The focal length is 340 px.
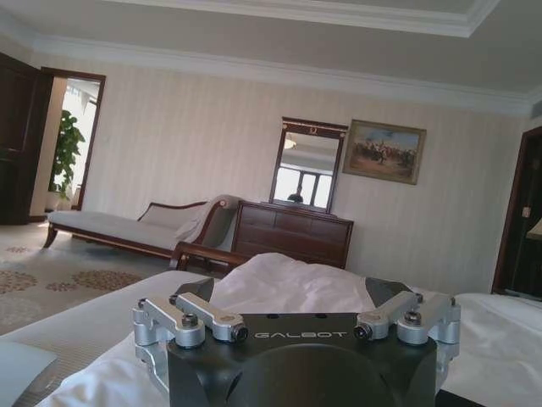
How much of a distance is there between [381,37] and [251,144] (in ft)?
5.358

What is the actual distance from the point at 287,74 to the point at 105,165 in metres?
2.338

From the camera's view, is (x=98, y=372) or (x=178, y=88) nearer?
(x=98, y=372)

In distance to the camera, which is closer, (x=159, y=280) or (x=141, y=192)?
(x=159, y=280)

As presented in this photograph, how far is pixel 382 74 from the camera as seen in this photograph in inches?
134.82

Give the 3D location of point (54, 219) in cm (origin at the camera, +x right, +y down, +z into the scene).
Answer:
(-210.1, 11.6, 321.6)

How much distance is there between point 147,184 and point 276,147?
1533 mm

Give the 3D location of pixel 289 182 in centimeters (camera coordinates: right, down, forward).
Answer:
(18.5, -26.3, 360.5)

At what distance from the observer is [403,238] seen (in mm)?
3456

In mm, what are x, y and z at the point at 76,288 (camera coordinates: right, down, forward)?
(-1391, 580, 2368)

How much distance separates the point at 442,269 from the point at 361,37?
2.359m

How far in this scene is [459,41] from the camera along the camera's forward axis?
8.615 feet

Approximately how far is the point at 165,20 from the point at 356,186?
2.480 metres

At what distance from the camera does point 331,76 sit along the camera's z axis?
141.32 inches

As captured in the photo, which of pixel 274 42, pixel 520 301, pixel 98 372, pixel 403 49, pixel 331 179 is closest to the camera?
pixel 98 372

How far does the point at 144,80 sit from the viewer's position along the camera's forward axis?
3.859 metres

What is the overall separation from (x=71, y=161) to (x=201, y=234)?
2901 millimetres

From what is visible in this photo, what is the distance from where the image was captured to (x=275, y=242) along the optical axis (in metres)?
3.191

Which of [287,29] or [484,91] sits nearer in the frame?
[287,29]

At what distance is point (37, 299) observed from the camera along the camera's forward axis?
2.073 m

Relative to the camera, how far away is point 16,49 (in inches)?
150.74

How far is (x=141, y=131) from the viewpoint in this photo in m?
3.848

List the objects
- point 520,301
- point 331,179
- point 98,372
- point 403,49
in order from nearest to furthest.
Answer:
point 98,372
point 520,301
point 403,49
point 331,179
